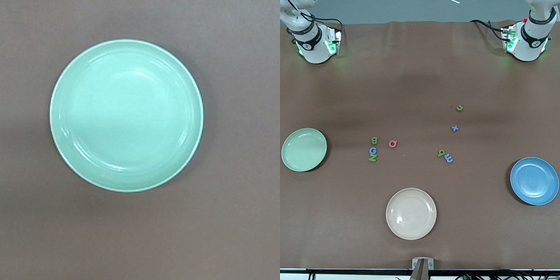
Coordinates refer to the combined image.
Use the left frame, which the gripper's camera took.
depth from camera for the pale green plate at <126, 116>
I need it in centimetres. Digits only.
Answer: 58.6
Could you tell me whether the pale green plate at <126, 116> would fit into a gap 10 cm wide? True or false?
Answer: false
